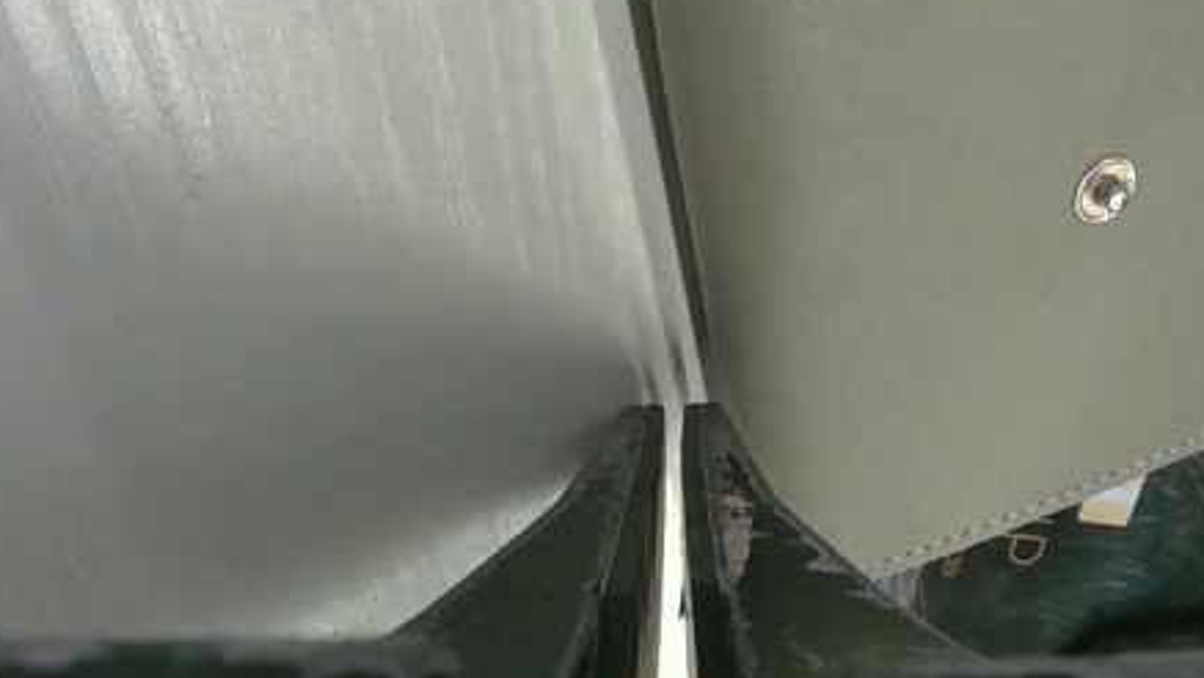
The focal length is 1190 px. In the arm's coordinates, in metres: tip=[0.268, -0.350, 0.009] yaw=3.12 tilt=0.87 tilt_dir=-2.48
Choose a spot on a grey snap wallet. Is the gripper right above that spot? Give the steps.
Grey snap wallet: at (973, 130)
Going straight down, the gripper lands at: (650, 413)
Offset right in the picture ≈ 0.022 m
Offset up in the picture ≈ 0.038 m
Picture right, in the arm's axes = (cos(yaw), sin(yaw)) = (cos(3.12), sin(3.12)) = (-1.000, 0.022)
Picture up, in the arm's axes = (-sin(yaw), cos(yaw)) = (-0.022, -1.000)
Move = offset right * picture right + offset up * picture up = 0.022 * (-1.000, 0.022) + 0.038 * (-0.022, -1.000) = (-0.023, -0.038) m
New position = tip + move = (0.268, -0.350) + (-0.023, -0.038) = (0.245, -0.388) m
Distance to move = sqrt((-0.023)^2 + (-0.038)^2) = 0.044 m
Lined up (within 0.02 m)? 0.044 >= 0.02, so no
